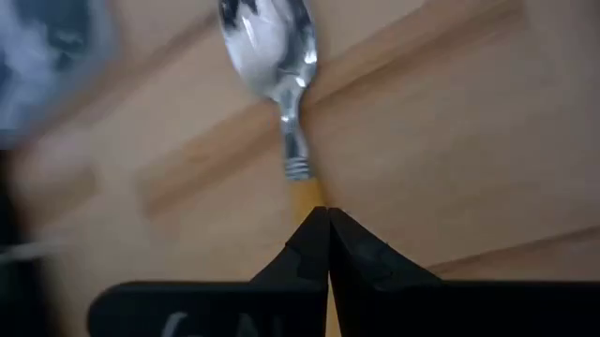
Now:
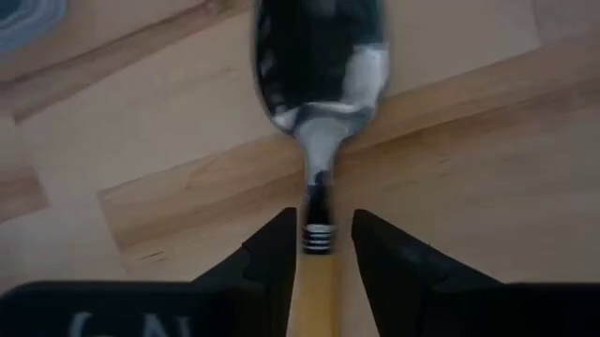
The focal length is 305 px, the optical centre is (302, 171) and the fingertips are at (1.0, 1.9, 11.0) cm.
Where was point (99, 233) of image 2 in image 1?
[134, 207]
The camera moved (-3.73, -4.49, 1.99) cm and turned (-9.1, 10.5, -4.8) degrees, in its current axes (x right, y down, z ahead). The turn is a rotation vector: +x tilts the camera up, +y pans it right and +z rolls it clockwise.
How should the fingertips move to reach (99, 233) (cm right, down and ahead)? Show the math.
In image 1: (134, 207)
Lens distortion: small
With the camera's turn undone = (134, 207) rotated by (9.1, -10.5, 4.8) degrees = (52, 141)
Disparity in y = 141 - 233 = -92 px
Pixels from centre = 141 - 171 = -30 px
Depth = (focal length × move down - pixels from centre × move ahead) / disparity = (305 × (-4.49) - (-30) × 1.99) / (-92) = (-1369.45 - (-59.7)) / (-92) = -1309.75 / (-92) = 14.2 cm
Right of the camera = (x - centre x) × depth / focal length = (99 - 302) × 14.2 / 305 = -9.5 cm
Down from the camera = (y - centre y) × depth / focal length = (233 - 171) × 14.2 / 305 = 2.9 cm
From the fingertips = (right, down, depth) - fingertips = (-9.5, 2.9, 14.2) - (1.0, 1.9, 11.0) = (-10.5, 1.0, 3.2) cm
Between the fingers? no
